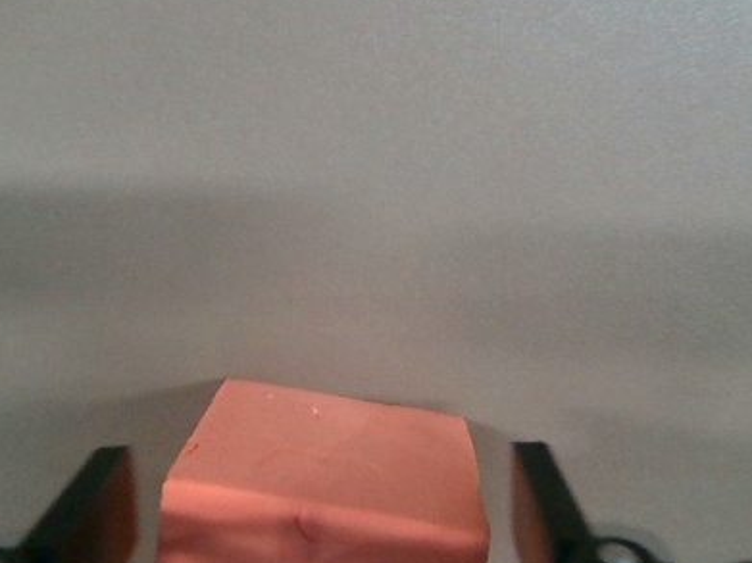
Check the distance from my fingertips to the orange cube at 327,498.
1.0 inches

